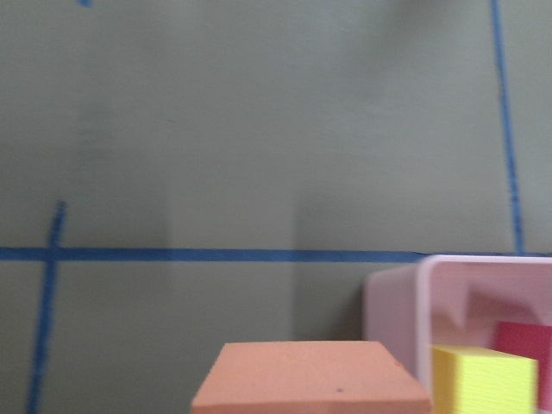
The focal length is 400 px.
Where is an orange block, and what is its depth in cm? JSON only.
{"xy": [310, 385], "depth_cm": 11.8}
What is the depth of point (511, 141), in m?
0.396
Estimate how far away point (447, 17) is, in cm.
40.6
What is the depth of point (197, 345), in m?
0.301
